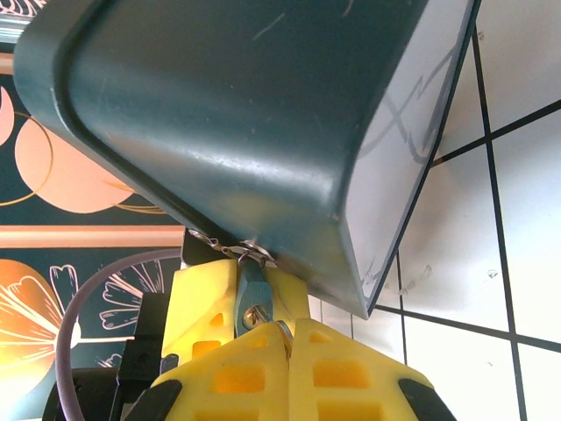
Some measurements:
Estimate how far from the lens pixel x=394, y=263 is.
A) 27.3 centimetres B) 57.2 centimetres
A)
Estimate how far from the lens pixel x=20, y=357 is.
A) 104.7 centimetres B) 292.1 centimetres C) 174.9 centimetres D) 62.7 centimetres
D)
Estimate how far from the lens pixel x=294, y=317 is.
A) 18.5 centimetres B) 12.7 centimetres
B)
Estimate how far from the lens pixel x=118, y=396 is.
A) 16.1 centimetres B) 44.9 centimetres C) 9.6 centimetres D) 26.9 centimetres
A)
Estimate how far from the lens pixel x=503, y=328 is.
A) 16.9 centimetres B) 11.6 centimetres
A)
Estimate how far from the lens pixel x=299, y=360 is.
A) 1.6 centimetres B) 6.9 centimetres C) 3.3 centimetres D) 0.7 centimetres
B)
